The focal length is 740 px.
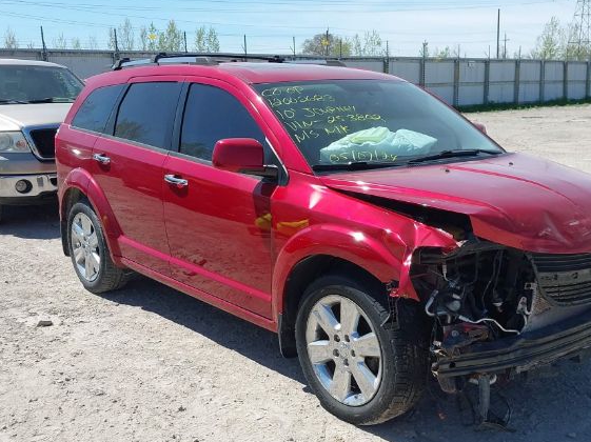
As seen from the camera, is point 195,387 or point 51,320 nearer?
point 195,387

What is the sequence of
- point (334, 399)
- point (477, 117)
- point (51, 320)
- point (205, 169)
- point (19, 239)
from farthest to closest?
1. point (477, 117)
2. point (19, 239)
3. point (51, 320)
4. point (205, 169)
5. point (334, 399)

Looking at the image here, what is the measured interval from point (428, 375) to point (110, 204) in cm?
316

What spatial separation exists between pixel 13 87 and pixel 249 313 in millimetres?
6948

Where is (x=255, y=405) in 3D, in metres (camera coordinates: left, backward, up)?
(0.23, -4.17, -1.05)

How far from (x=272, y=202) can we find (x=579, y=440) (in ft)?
6.74

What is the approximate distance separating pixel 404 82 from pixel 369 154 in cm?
138

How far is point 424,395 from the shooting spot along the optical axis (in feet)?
13.4

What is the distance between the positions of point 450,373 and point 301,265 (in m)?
1.03

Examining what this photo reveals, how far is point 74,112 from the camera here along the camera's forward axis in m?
6.53

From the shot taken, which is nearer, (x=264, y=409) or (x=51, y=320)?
(x=264, y=409)

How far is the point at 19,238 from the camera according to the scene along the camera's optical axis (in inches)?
341

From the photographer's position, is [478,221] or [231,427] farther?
[231,427]

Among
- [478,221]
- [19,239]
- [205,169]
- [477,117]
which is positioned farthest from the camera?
[477,117]

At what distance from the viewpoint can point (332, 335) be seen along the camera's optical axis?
12.6ft

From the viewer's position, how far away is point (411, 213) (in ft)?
11.4

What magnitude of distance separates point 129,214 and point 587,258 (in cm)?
335

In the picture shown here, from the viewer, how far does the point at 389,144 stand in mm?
4381

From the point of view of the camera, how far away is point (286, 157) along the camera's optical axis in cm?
417

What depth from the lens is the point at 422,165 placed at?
165 inches

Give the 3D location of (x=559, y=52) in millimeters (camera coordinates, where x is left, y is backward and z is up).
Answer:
(-27046, -75205, 17288)

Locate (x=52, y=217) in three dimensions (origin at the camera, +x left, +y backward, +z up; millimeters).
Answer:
(3210, -9984, 42)

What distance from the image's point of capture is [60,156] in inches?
258
